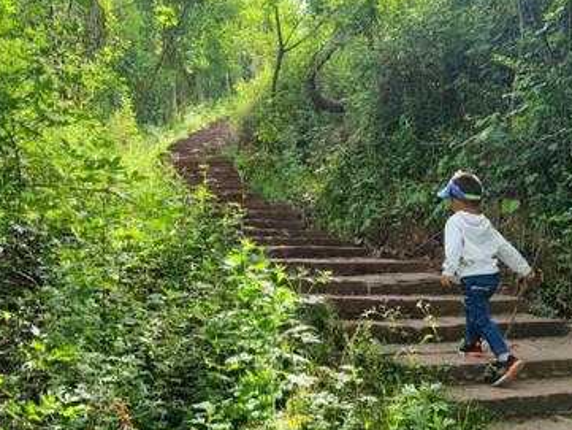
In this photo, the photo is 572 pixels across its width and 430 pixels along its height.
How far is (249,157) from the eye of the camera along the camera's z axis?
14046mm

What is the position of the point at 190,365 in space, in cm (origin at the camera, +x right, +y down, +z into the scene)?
(-63, 100, 470)

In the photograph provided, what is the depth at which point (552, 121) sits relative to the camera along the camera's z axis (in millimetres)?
7452

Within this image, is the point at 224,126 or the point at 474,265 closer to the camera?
the point at 474,265

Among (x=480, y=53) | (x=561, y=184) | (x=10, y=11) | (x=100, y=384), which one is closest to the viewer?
(x=100, y=384)

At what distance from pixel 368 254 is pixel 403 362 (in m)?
3.81

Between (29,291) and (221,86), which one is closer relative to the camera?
(29,291)

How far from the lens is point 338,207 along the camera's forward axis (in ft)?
34.3

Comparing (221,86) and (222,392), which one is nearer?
(222,392)

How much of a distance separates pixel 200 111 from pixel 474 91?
15687 mm

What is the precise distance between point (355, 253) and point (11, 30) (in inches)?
196

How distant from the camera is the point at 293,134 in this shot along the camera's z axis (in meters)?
13.2

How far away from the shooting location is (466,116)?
27.7 ft

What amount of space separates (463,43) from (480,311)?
4890 millimetres

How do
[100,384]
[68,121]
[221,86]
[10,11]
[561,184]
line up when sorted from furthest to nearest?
1. [221,86]
2. [561,184]
3. [10,11]
4. [100,384]
5. [68,121]

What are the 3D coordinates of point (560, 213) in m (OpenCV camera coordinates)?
(2.79, -0.02, 7.15)

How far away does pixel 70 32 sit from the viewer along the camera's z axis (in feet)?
29.8

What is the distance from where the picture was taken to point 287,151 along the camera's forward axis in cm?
1292

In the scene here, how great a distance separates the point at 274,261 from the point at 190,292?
1.86 m

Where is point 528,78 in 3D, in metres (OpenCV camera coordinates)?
(2.64, -1.48, 7.57)

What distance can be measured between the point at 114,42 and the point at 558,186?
8.73 m

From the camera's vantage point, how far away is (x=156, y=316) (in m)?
5.06

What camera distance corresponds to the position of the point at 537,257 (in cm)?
727
